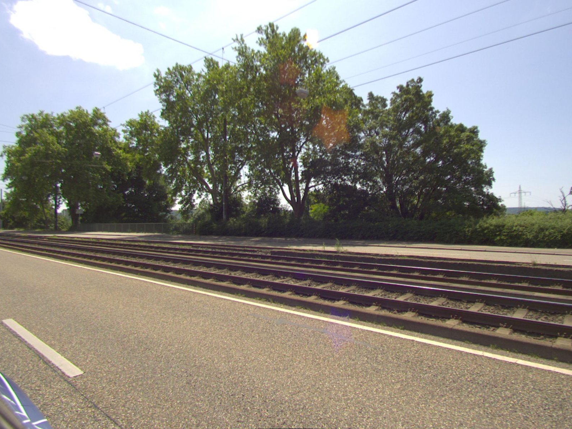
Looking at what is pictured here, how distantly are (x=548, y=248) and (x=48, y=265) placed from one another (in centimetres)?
2237

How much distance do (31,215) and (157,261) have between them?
262 feet

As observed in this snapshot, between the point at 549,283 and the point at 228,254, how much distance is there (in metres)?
12.7

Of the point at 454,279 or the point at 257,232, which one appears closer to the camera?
the point at 454,279

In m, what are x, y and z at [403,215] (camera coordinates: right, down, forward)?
(9.00, 0.04, 27.04)

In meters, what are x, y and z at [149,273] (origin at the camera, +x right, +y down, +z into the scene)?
(-4.40, 1.86, 11.63)

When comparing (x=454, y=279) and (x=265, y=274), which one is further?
(x=265, y=274)

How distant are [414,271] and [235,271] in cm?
562

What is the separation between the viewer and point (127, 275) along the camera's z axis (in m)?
10.3

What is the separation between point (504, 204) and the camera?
25.5 m

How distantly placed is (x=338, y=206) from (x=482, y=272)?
54.5 ft

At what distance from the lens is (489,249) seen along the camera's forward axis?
62.1 ft

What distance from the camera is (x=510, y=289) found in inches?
338

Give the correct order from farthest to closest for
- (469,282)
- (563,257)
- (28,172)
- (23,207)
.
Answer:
(23,207) → (28,172) → (563,257) → (469,282)

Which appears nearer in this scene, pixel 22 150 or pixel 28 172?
pixel 28 172

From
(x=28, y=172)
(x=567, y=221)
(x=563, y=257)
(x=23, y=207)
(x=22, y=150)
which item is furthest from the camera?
(x=23, y=207)

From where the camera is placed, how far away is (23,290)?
871 centimetres

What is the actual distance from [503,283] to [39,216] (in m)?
89.2

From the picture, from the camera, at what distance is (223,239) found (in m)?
34.1

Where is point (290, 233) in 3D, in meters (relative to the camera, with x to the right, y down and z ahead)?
(0.41, 1.47, 28.52)

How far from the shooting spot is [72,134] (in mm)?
58984

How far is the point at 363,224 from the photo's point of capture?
25.9 meters

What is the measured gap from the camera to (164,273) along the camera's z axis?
11159 millimetres
